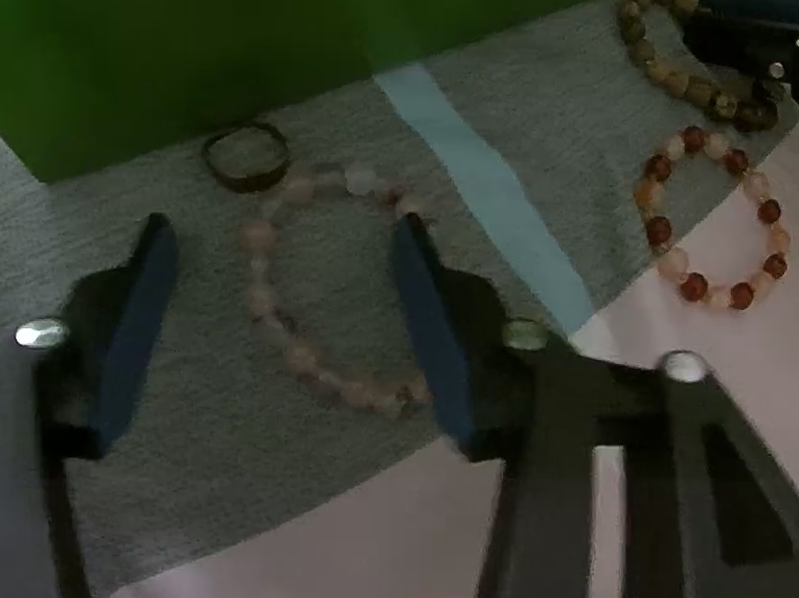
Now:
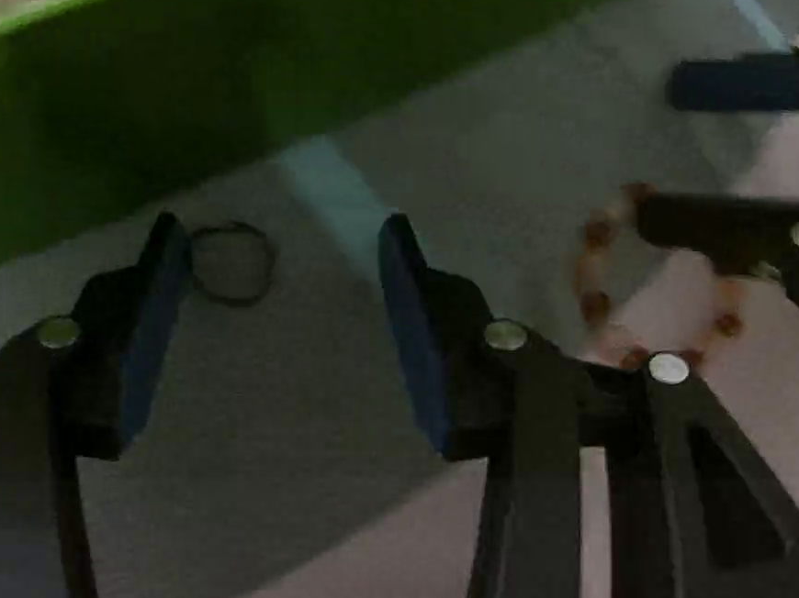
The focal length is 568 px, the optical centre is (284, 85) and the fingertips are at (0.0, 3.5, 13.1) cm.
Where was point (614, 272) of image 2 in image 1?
[674, 203]
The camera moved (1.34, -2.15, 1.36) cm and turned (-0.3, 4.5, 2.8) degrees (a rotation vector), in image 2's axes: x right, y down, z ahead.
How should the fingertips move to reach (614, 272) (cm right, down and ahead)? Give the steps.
Match in image 1: (674, 203)
Lens distortion: too large to triangulate
Depth ≈ 12.3 cm
Right of the camera ≈ 8.6 cm
Down from the camera ≈ 4.9 cm
Offset = (right, down, depth) − fingertips = (8.6, 4.9, 12.3) − (0.0, 3.5, 13.1) = (8.6, 1.4, -0.8) cm
Is that point where the fingertips would close? no
